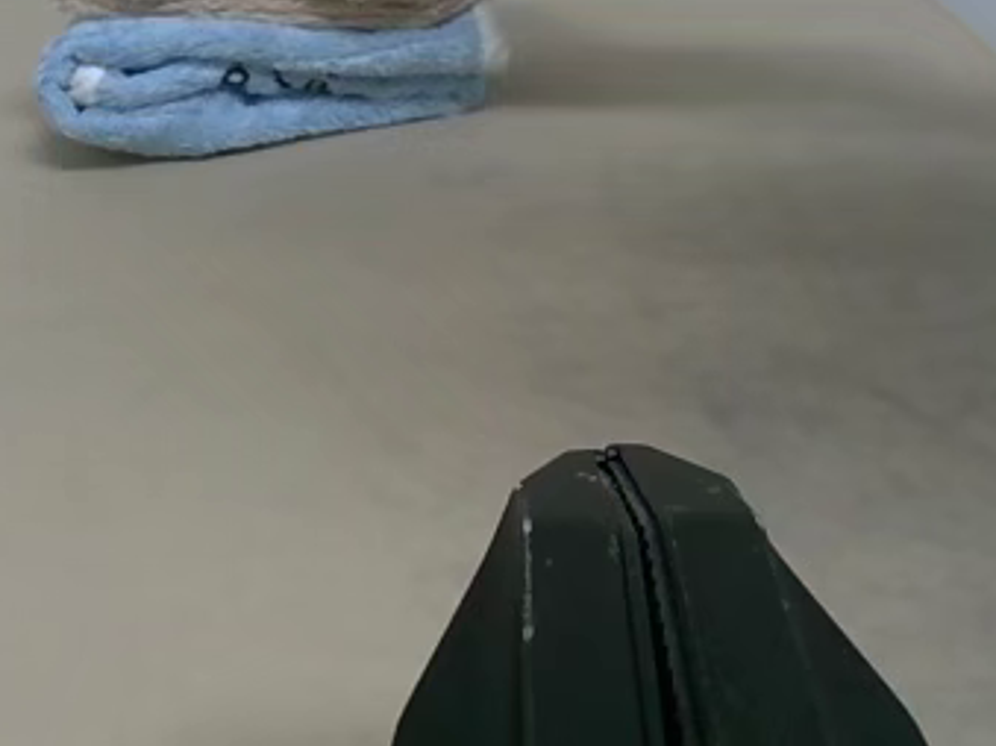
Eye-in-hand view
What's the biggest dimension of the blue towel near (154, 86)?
0.140 metres
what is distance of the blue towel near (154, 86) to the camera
0.359 metres
